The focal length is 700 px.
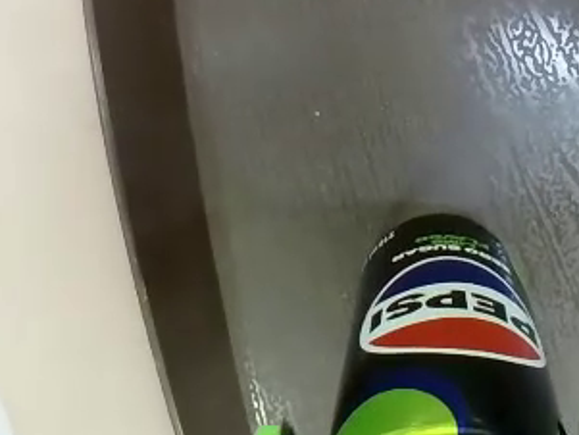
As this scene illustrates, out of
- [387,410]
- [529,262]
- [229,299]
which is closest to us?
[387,410]

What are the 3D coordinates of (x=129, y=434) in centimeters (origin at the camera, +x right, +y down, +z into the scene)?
(-6.6, 8.5, 26.7)

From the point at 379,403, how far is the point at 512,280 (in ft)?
0.236

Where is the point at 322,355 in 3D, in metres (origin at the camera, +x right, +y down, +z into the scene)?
(0.011, 0.048, 0.239)

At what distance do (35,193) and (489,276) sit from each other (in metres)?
0.156

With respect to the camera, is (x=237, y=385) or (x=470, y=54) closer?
(x=470, y=54)

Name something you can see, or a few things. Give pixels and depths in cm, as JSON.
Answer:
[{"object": "black Pepsi can", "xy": [441, 322], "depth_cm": 14.8}]

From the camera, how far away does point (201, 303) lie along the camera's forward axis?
231 millimetres

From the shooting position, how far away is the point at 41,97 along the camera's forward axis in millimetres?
224

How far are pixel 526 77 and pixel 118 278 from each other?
5.99 inches

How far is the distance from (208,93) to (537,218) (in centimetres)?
11.1

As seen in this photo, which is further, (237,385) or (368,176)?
(237,385)

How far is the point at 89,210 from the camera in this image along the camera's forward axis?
0.235 metres

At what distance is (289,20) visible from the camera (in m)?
0.202

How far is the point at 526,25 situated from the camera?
7.55 inches

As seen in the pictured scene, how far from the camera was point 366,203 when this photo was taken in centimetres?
21.8

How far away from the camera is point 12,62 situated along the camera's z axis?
0.221m

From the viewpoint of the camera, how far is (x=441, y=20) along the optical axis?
195 millimetres
